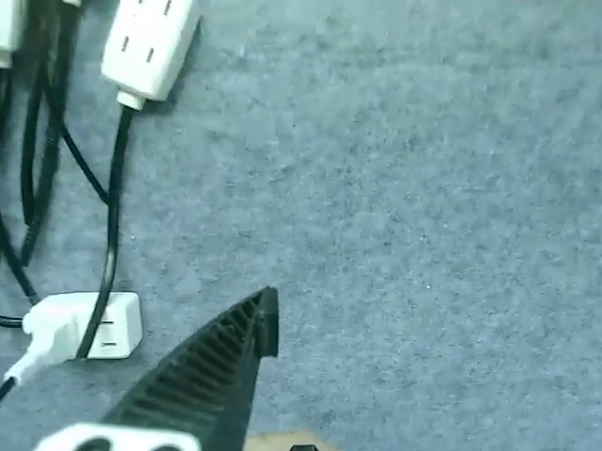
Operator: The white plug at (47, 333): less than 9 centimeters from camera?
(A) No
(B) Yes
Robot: (A) No
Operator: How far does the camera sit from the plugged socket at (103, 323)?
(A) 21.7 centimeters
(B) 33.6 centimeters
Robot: (A) 21.7 centimeters
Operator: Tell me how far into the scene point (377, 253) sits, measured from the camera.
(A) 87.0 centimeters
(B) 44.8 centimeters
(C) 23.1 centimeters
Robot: (C) 23.1 centimeters
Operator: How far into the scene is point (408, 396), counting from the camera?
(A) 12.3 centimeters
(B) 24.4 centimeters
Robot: (B) 24.4 centimeters
